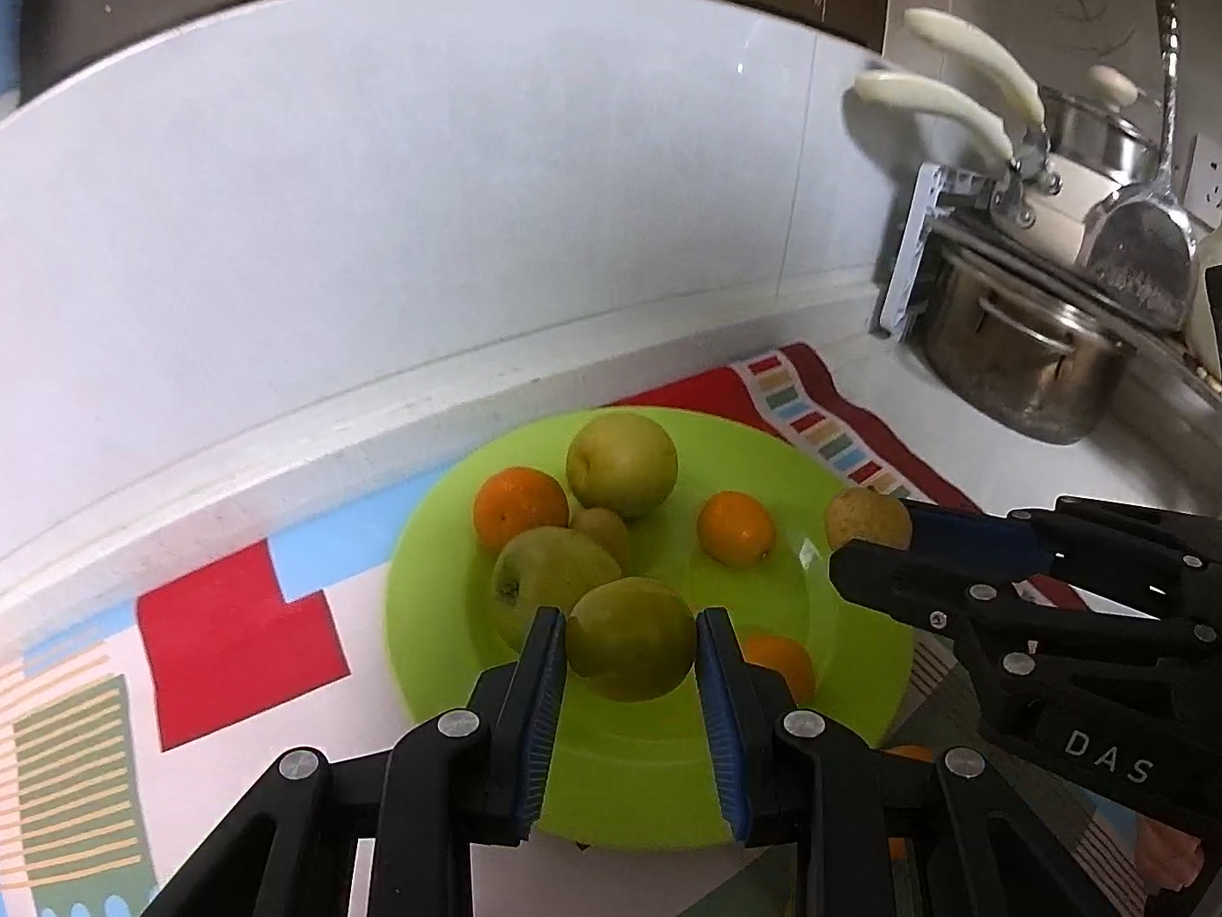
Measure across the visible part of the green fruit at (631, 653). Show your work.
True size: about 2.8 cm
Endpoints: (631, 577), (631, 702)
Size in the image = 702 - 577 = 125 px
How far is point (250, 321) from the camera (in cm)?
18.1
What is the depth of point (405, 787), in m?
0.061
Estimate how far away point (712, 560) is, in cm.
24.1
